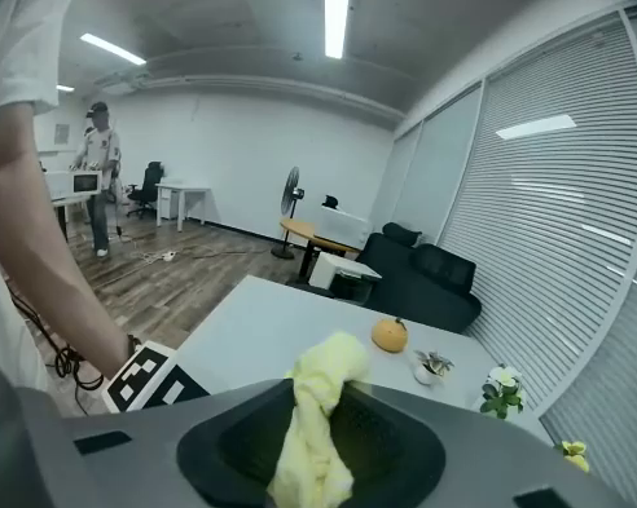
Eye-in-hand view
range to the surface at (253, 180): 3486 mm
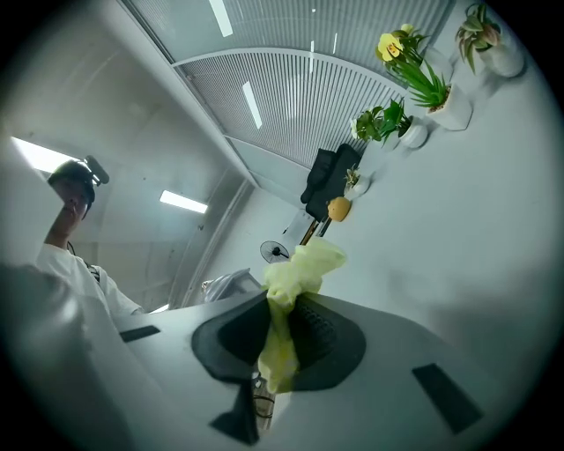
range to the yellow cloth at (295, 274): 101 mm
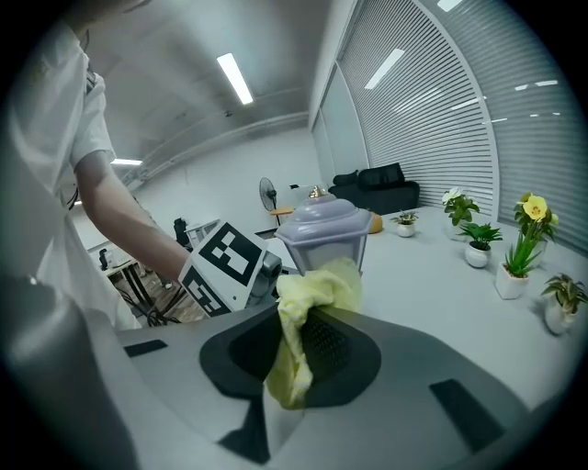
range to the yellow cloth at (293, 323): 92 mm
